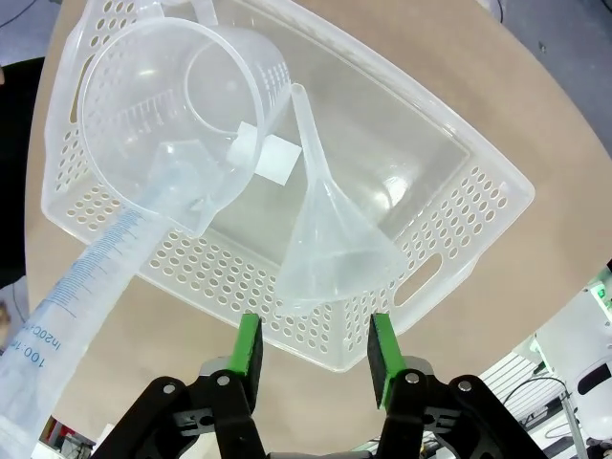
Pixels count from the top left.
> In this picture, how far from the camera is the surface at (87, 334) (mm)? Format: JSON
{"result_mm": 135}
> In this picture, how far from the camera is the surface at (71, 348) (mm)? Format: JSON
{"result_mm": 123}
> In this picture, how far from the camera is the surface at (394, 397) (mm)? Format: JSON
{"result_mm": 92}
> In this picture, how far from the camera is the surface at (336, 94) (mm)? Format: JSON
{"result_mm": 230}
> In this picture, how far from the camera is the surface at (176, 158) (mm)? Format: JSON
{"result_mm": 260}
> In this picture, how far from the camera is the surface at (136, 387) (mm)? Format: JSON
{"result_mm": 491}
